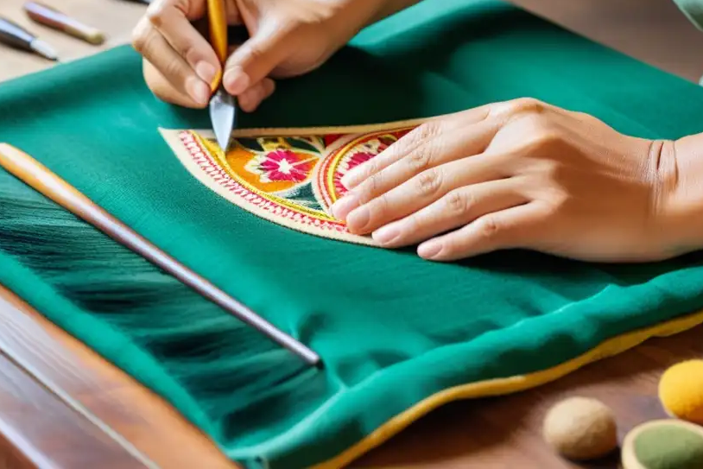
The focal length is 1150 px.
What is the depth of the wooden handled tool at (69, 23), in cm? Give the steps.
Edges: (23, 5), (104, 42)
True size across the line of sight ~ 7.7 cm
Apparent size = sqrt((104 - 23)**2 + (42 - 5)**2) = 89 px
Distance = focal length * true size / apparent size = 1150 * 7.7 / 89 = 99.5 cm
